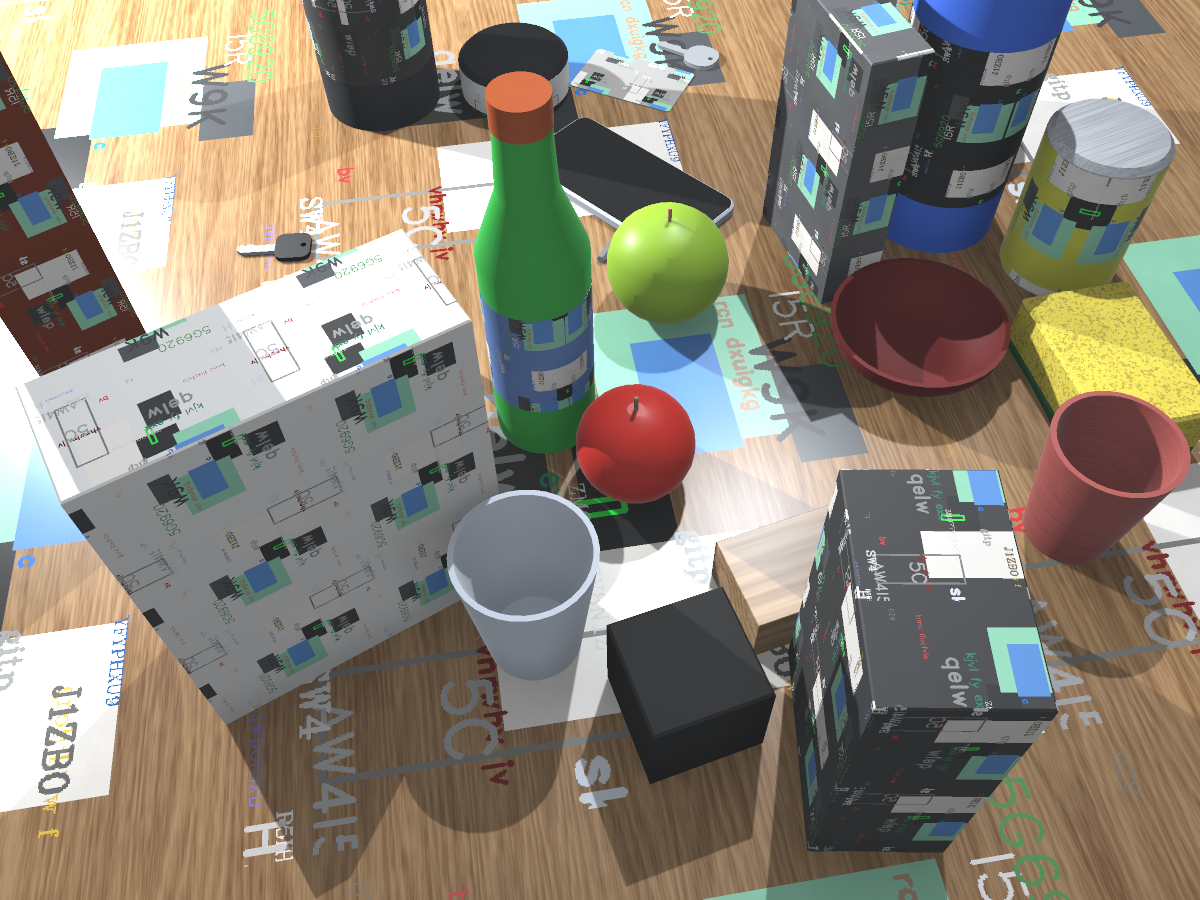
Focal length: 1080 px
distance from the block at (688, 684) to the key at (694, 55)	57.6 centimetres
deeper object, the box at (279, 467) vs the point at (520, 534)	the point at (520, 534)
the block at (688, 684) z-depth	49.5 centimetres
